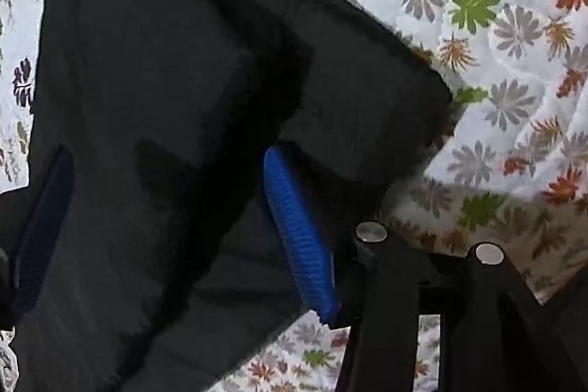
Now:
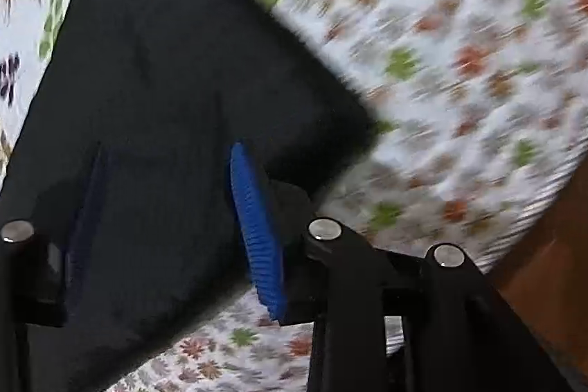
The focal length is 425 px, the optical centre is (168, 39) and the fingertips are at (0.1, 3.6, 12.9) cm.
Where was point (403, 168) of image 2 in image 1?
[498, 148]
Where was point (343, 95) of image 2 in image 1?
[408, 60]
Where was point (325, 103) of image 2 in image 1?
[386, 77]
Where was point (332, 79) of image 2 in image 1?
[387, 38]
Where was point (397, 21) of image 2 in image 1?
out of view
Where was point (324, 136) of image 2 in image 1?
[392, 120]
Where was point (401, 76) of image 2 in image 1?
[479, 22]
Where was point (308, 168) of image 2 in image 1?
[378, 164]
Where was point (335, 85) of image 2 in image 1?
[394, 46]
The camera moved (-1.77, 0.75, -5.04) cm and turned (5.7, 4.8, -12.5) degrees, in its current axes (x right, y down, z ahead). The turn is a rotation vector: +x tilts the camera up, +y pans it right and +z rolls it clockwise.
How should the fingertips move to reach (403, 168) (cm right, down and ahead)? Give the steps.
Same point in image 1: (498, 148)
Lens distortion: too large to triangulate
Depth ≈ 14.3 cm
Right of the camera ≈ 9.2 cm
Down from the camera ≈ 5.1 cm
From the fingertips = (right, down, depth) - fingertips = (9.2, 5.1, 14.3) - (0.1, 3.6, 12.9) = (9.1, 1.5, 1.4) cm
Between the fingers? no
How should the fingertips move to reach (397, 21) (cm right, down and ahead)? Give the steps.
Same point in image 1: out of view, so can't triangulate
Depth ≈ 15.1 cm
Right of the camera ≈ 9.1 cm
Down from the camera ≈ -0.7 cm
From the fingertips = (right, down, depth) - fingertips = (9.1, -0.7, 15.1) - (0.1, 3.6, 12.9) = (9.0, -4.3, 2.2) cm
Between the fingers? no
